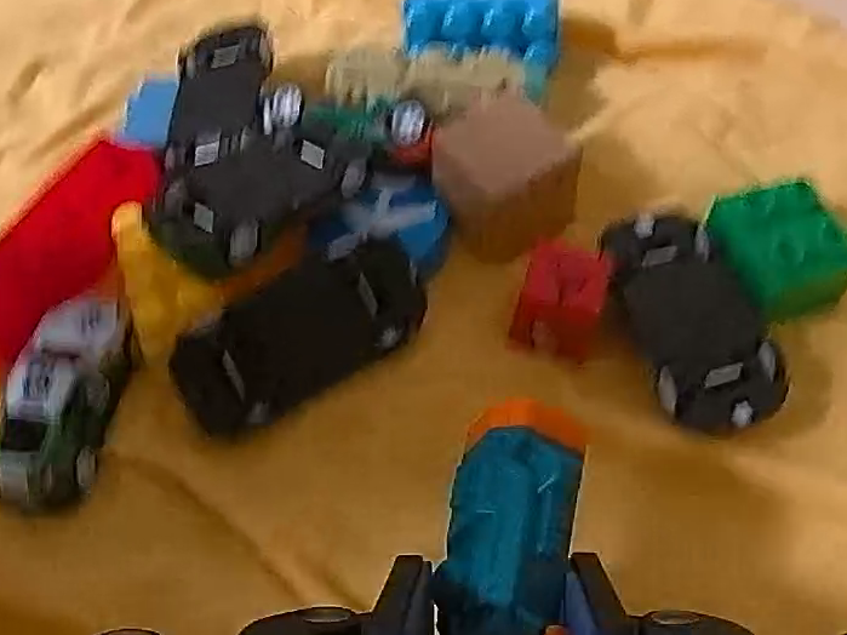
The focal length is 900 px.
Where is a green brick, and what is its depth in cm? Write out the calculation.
Pixel: (785, 245)
Edges: (748, 189), (832, 306)
Apparent size = sqrt((832 - 748)**2 + (306 - 189)**2) = 144 px
True size ~ 3.8 cm
Distance = focal length * true size / apparent size = 900 * 3.8 / 144 = 23.8 cm
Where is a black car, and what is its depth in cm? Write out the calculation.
Pixel: (301, 336)
Edges: (183, 401), (412, 264)
Apparent size = sqrt((412 - 183)**2 + (401 - 264)**2) = 267 px
True size ~ 6.6 cm
Distance = focal length * true size / apparent size = 900 * 6.6 / 267 = 22.2 cm
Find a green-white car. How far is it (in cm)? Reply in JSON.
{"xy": [64, 402], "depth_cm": 20.4}
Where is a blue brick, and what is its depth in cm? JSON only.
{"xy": [482, 33], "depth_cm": 26.8}
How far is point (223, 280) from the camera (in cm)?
21.3
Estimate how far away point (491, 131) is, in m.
0.23
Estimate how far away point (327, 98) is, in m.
0.27
